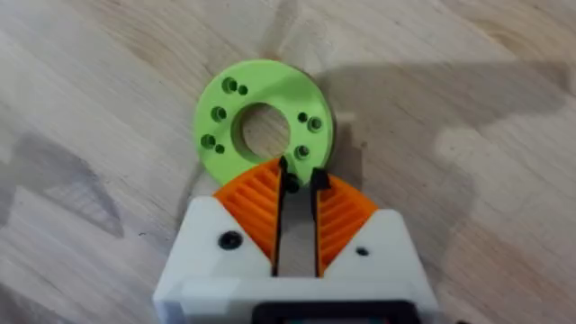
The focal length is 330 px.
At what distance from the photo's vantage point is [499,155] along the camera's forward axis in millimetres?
202

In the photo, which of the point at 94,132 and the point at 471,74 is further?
the point at 94,132

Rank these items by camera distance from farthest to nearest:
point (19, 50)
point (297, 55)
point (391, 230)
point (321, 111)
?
point (19, 50) > point (297, 55) > point (321, 111) > point (391, 230)

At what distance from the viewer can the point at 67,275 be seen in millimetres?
268

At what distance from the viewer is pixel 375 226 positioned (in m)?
0.158

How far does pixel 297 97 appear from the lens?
0.617 ft

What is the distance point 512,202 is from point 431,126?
0.230 feet

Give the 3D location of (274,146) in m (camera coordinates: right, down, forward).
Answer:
(-0.011, -0.007, 0.221)

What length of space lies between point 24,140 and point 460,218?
31.8 centimetres

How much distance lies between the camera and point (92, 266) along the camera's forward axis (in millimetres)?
262

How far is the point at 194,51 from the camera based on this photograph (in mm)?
217

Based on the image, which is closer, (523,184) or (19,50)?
(523,184)

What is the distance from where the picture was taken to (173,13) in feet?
0.704

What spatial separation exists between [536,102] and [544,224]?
0.077 m

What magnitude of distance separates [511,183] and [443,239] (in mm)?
55

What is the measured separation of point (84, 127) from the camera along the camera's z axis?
0.240 meters

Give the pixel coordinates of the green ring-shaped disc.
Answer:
(265, 123)

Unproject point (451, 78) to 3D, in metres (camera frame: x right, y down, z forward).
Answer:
(0.096, -0.047, 0.197)
